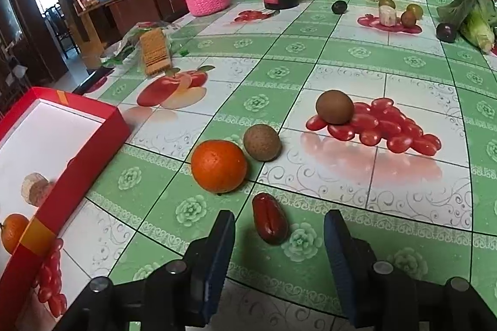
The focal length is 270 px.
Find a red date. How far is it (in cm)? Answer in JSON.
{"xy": [270, 218], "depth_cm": 12.9}
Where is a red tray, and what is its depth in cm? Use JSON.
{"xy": [79, 102], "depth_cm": 22.1}
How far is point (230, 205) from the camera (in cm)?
15.3
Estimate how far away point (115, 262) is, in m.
0.131
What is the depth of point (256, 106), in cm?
20.8
